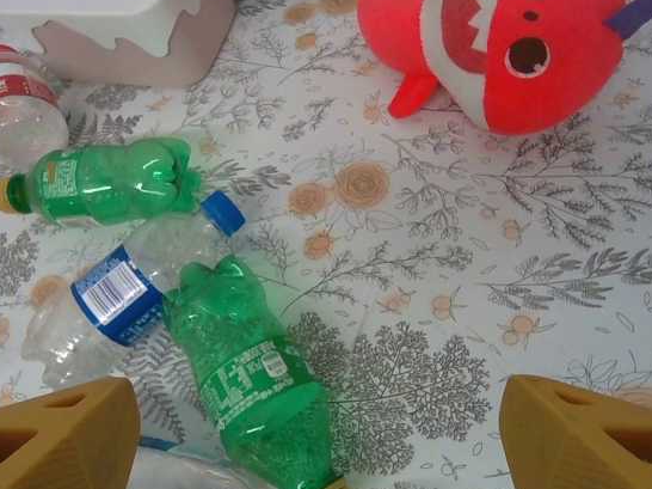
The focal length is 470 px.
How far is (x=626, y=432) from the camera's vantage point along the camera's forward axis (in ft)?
0.237

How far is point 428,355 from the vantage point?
0.287 metres

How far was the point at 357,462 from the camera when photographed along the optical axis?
27.1 cm

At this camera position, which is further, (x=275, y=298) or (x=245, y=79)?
(x=245, y=79)

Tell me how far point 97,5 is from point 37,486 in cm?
39.5

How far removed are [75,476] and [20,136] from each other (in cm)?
37.2

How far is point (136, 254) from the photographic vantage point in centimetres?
29.0

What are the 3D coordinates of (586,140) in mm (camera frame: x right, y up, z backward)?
(180, 72, -324)

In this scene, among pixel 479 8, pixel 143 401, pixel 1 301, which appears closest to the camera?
pixel 479 8

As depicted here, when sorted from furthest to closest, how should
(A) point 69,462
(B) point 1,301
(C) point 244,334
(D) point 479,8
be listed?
(B) point 1,301 > (D) point 479,8 > (C) point 244,334 > (A) point 69,462

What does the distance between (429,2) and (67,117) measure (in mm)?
346

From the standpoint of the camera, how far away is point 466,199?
323 millimetres

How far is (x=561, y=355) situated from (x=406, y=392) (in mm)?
91

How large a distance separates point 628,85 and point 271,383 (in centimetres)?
32.0

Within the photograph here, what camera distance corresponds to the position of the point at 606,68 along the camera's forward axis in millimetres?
276

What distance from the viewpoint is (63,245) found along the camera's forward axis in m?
0.377

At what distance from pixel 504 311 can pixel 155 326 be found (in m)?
0.232

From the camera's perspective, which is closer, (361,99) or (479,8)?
(479,8)

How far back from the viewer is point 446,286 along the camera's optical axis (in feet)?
0.990

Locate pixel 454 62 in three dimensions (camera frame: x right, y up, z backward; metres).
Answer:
(0.082, 0.116, -0.298)

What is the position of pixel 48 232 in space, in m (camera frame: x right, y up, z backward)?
(-0.232, 0.010, -0.386)

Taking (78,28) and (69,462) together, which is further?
(78,28)

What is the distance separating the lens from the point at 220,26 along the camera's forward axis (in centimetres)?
42.3
